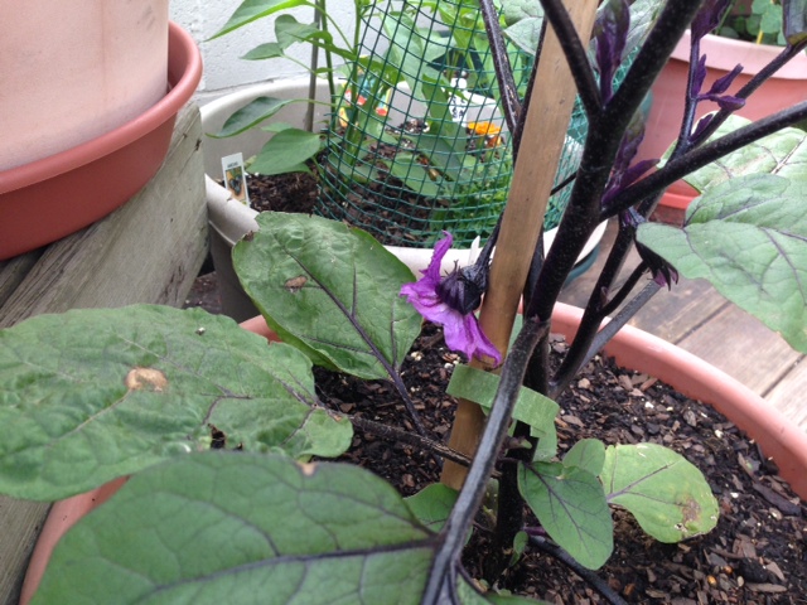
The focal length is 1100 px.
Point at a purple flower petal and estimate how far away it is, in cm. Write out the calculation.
Location: (445, 314)
Edges: (423, 271), (497, 364)
Apparent span = √((497 − 423)² + (364 − 271)²) = 119 px
True span ≈ 5.6 cm
Depth = focal length × true span ÷ apparent span = 1100 × 5.6 ÷ 119 = 51.8 cm
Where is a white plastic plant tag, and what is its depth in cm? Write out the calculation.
Location: (236, 178)
Edges: (230, 155), (247, 207)
Apparent span = √((247 − 230)² + (207 − 155)²) = 55 px
True span ≈ 4.2 cm
Depth = focal length × true span ÷ apparent span = 1100 × 4.2 ÷ 55 = 84.0 cm
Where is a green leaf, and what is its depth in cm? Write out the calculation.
Location: (329, 293)
Edges: (255, 233), (407, 352)
Apparent span = √((407 − 255)² + (352 − 233)²) = 193 px
True span ≈ 9.9 cm
Depth = focal length × true span ÷ apparent span = 1100 × 9.9 ÷ 193 = 56.4 cm
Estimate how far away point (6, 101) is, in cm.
52.8
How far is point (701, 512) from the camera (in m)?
0.59
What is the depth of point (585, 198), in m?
0.45
